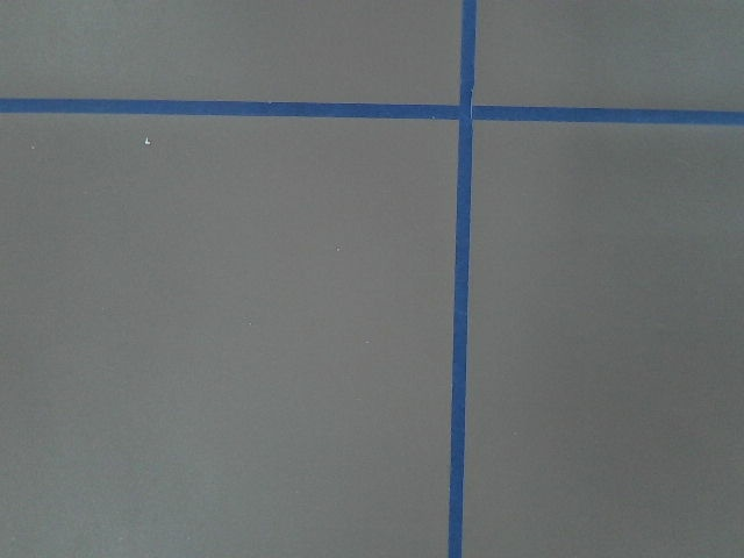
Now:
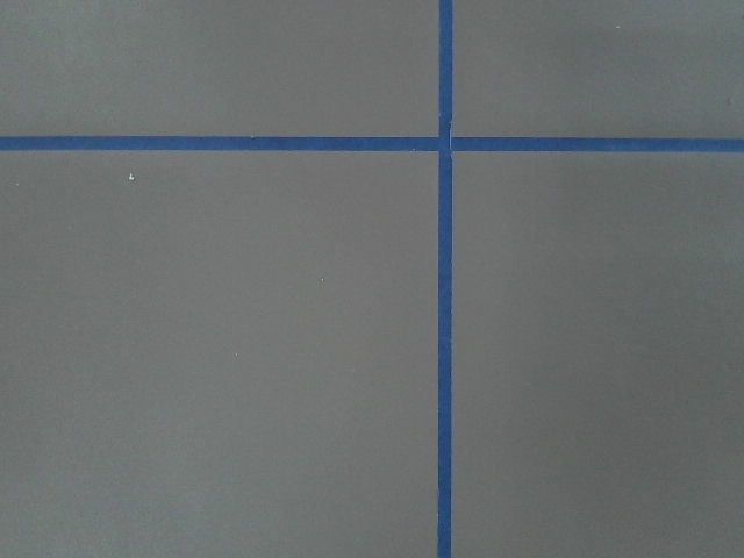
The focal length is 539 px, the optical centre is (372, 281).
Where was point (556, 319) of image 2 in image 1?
[574, 293]
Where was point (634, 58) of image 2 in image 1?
[662, 27]
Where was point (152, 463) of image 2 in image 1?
[164, 430]
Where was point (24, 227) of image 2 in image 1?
[39, 190]
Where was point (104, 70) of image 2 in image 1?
[120, 32]
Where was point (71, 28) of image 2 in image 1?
out of view
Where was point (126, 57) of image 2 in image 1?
[142, 19]
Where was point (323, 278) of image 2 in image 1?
[339, 248]
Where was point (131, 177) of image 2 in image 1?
[147, 142]
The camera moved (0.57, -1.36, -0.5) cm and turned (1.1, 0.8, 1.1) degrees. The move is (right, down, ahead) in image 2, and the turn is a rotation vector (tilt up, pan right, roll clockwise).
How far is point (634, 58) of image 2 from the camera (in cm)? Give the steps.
Same point in image 1: (662, 27)
Lens distortion: small
With the camera's turn undone = (662, 27) rotated by (-1.1, -0.8, -1.1) degrees = (645, 36)
Parallax in y = 36 - 58 = -22 px
Pixels from centre = 36 - 281 = -245 px
Depth = (focal length × move down - pixels from centre × move ahead) / parallax = (539 × (-1.36) - (-245) × (-0.5)) / (-22) = (-733.04 - 122.5) / (-22) = -855.54 / (-22) = 38.9 cm
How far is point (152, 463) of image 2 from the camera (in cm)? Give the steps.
Same point in image 1: (164, 430)
Lens distortion: small
With the camera's turn undone = (164, 430) rotated by (-1.1, -0.8, -1.1) degrees = (157, 446)
Parallax in y = 446 - 463 = -17 px
Pixels from centre = 446 - 281 = 165 px
Depth = (focal length × move down - pixels from centre × move ahead) / parallax = (539 × (-1.36) - 165 × (-0.5)) / (-17) = (-733.04 - (-82.5)) / (-17) = -650.54 / (-17) = 38.3 cm
